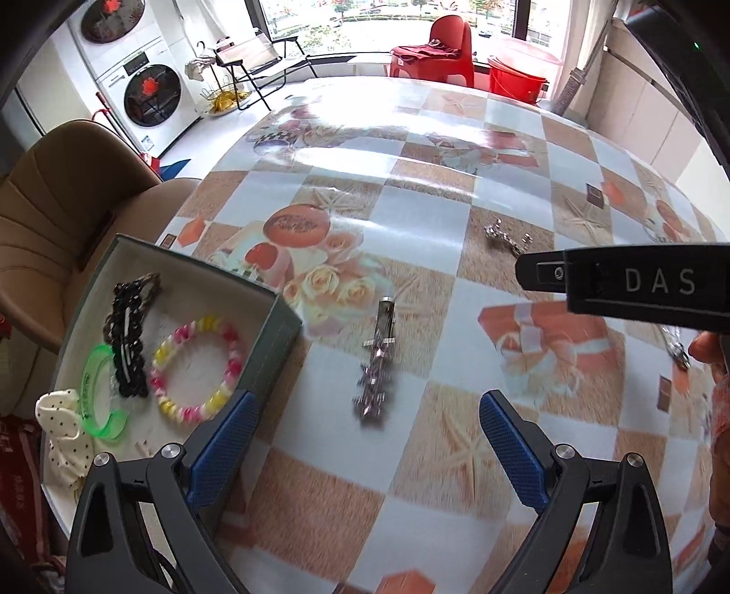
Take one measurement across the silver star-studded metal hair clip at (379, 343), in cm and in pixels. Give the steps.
Physical size ~ 6.4 cm
Opposite edges: (366, 419), (387, 297)
Size in pixels = sqrt((387 - 366)**2 + (419 - 297)**2) = 124 px
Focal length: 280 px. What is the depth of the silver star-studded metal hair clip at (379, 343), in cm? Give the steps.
Depth = focal length * physical size / size in pixels = 280 * 6.4 / 124 = 14.5 cm
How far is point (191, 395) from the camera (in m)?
0.143
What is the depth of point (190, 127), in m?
1.517
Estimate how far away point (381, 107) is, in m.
0.243
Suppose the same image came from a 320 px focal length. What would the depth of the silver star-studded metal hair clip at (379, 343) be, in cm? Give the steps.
Depth = focal length * physical size / size in pixels = 320 * 6.4 / 124 = 16.5 cm
